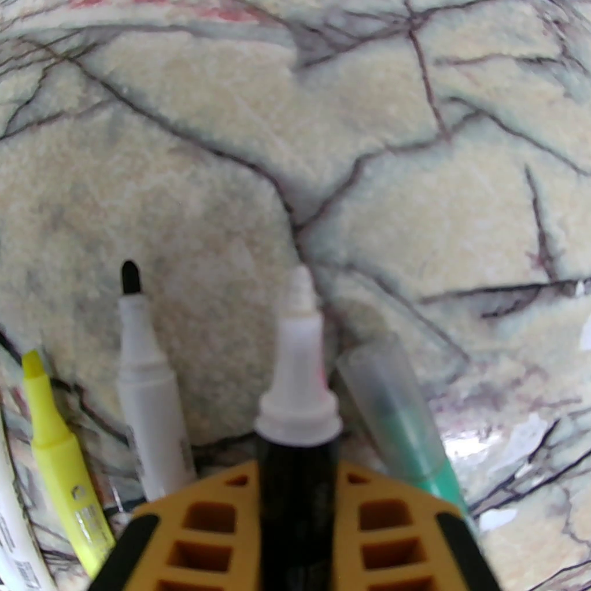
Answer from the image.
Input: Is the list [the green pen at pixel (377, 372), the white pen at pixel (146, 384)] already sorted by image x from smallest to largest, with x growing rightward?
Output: no
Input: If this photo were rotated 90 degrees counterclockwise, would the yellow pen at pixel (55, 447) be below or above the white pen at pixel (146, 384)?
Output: below
